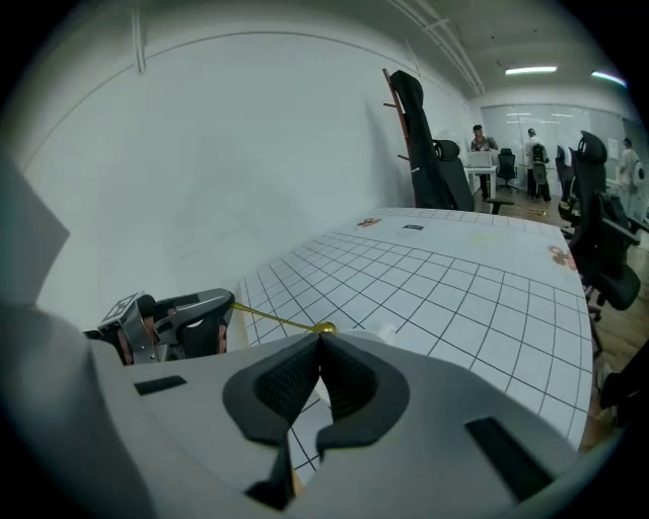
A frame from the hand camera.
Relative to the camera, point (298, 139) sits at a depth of 0.674 m.
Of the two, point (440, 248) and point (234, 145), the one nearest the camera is point (440, 248).
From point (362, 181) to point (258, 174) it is 0.638 m.
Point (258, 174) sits 0.632 m from the camera.
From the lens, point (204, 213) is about 0.560 m away.
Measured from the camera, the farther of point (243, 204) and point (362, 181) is point (362, 181).
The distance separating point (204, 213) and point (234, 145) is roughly 0.336 m.
